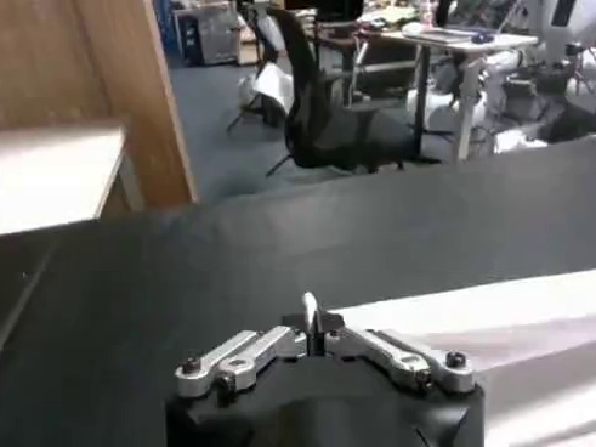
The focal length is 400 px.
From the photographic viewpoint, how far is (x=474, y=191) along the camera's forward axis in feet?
1.869

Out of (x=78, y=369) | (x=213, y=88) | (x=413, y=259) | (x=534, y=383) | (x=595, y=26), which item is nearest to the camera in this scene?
(x=534, y=383)

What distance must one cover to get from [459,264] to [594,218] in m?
0.199

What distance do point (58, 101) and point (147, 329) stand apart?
43.28 inches

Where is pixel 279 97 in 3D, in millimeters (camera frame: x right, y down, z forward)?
(-150, -1024, 3259)

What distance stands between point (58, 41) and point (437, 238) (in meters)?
1.204

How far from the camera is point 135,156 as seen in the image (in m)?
1.176

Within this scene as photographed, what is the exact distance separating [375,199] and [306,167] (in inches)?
50.31

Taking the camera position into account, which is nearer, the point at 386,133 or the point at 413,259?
the point at 413,259

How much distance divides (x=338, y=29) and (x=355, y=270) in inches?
88.67

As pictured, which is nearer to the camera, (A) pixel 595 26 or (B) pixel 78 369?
(B) pixel 78 369

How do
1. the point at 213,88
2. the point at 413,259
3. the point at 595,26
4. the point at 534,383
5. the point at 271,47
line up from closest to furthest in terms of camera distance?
1. the point at 534,383
2. the point at 413,259
3. the point at 595,26
4. the point at 271,47
5. the point at 213,88

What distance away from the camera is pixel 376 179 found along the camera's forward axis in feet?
2.044

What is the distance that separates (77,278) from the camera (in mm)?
471

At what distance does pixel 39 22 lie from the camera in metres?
1.098

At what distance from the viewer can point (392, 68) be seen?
12.244 ft

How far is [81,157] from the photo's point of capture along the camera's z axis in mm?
843

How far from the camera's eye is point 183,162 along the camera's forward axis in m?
1.047

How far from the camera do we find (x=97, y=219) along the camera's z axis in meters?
0.590

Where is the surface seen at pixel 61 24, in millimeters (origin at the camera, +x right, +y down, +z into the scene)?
(-671, -562, 1114)

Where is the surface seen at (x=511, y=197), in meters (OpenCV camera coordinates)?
(0.290, -0.035, 0.545)

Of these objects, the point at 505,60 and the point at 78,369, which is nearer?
the point at 78,369

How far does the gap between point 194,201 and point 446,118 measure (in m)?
2.275
